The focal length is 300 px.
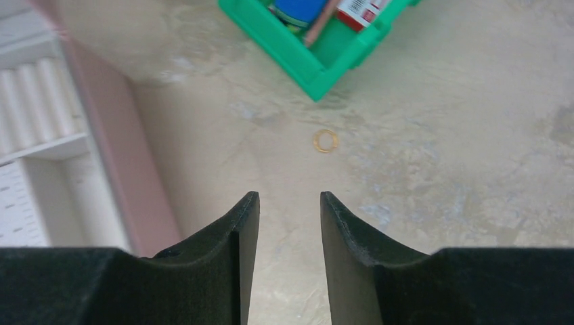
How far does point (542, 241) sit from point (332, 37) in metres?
0.287

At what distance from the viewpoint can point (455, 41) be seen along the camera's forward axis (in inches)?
11.37

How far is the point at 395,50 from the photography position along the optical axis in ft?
0.934

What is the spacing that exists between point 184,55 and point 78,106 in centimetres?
11.6

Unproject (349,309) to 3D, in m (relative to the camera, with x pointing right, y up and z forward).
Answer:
(0.015, -0.036, 0.075)

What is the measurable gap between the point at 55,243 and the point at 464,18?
39.5cm

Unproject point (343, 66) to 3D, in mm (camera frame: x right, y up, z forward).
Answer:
(38, 75, 220)

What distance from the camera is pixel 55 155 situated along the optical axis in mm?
204

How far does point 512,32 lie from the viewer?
0.961 feet

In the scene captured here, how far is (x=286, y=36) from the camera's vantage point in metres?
0.232

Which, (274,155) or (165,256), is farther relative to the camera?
(274,155)

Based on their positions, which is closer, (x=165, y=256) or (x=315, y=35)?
(x=165, y=256)

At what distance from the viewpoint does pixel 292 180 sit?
274mm

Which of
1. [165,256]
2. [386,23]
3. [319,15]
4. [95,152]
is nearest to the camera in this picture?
[165,256]

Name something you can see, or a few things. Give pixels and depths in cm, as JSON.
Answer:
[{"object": "green bin", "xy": [318, 64], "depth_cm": 23.4}]

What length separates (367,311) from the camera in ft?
0.199

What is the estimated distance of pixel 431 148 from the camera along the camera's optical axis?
0.930 feet

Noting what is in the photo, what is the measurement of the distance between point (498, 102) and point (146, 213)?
0.336 meters
